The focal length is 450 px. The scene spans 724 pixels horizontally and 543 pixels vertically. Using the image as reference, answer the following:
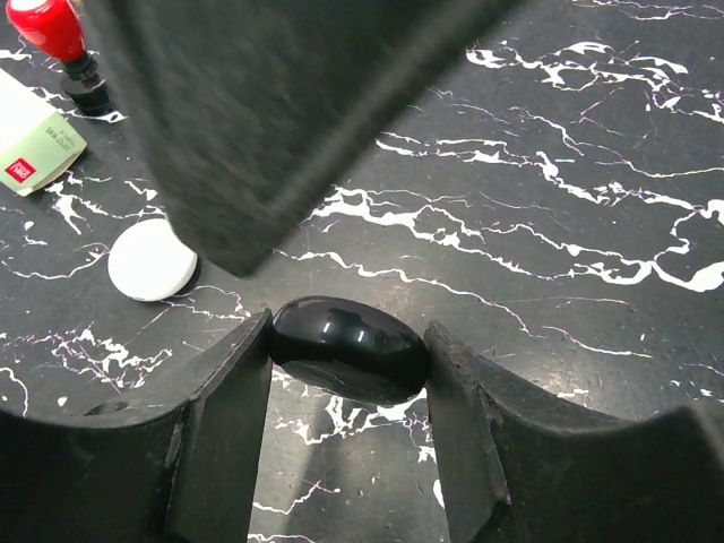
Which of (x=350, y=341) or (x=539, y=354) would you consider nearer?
(x=350, y=341)

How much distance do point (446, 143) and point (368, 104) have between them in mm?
258

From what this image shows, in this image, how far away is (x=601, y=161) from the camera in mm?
275

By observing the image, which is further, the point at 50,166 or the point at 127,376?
the point at 50,166

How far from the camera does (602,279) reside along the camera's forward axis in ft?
0.794

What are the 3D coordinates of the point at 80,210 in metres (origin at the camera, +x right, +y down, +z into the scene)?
(-0.179, -0.042, 0.289)

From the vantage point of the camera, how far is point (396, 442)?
21.5cm

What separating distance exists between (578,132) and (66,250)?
1.103 ft

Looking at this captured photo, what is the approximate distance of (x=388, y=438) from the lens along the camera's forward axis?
0.709ft

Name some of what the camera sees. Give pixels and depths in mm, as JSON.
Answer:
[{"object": "small box", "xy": [33, 141], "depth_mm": 275}, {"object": "red-capped bottle", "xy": [44, 26], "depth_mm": 268}, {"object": "white disc", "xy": [151, 259], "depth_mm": 251}, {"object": "case", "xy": [352, 341], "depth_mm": 111}]

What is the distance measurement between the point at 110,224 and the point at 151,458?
26.3cm

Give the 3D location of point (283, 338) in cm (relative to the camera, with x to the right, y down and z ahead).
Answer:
(-1.9, 1.7, 12.1)

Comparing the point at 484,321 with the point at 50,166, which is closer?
the point at 484,321

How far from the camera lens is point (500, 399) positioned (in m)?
0.080

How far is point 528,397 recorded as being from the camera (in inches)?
3.19

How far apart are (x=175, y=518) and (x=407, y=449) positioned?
15.9cm

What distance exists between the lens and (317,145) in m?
0.053

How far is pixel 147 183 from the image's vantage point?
0.962 ft
